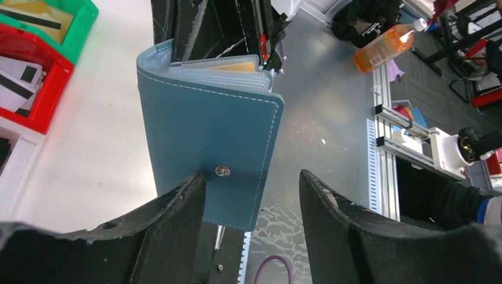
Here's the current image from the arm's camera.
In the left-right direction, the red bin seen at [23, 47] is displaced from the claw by 32.0 cm to the left.
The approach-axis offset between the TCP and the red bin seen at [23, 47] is 25.1 cm.
